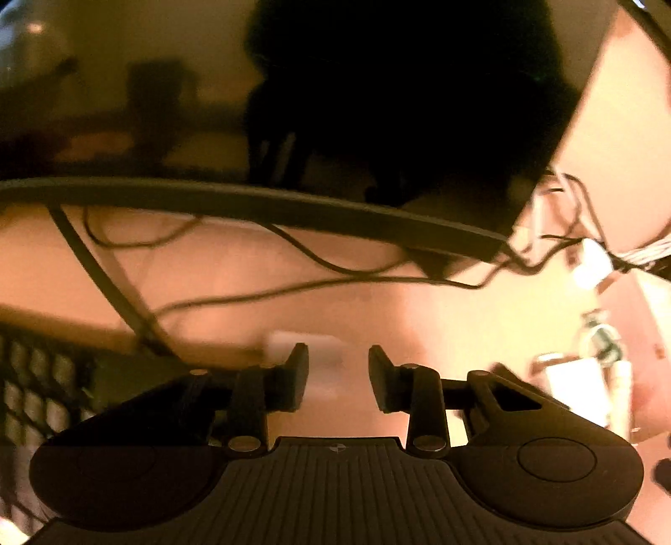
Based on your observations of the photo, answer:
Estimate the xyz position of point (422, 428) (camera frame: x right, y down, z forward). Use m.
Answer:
(0.019, 0.036, 0.066)

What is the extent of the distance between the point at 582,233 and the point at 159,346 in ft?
1.531

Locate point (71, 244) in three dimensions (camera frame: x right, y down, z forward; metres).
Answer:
(-0.205, -0.024, 0.176)

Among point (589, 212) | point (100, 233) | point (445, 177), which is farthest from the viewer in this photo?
point (589, 212)

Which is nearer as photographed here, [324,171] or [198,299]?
[324,171]

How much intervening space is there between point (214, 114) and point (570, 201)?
397 mm

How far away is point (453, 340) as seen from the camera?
201 millimetres

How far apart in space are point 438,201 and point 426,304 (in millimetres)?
103

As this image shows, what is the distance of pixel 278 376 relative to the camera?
9.7 cm

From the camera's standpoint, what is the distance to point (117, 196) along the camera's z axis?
0.108 meters

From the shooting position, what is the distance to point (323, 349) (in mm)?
179

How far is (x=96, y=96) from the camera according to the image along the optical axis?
0.081m

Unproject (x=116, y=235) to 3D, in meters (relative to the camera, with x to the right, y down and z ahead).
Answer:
(-0.167, -0.030, 0.192)

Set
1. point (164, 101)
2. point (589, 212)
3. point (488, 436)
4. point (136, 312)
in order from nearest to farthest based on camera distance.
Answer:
1. point (488, 436)
2. point (164, 101)
3. point (136, 312)
4. point (589, 212)

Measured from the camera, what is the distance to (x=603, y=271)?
29.2cm

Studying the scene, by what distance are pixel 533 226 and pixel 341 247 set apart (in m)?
0.232

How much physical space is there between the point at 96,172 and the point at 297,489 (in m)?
0.143

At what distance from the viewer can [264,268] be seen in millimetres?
204

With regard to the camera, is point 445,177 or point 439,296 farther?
point 439,296

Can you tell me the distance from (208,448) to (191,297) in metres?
0.142

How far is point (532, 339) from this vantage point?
216mm

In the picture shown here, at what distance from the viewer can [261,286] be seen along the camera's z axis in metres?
0.196

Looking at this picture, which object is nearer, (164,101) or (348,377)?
(164,101)
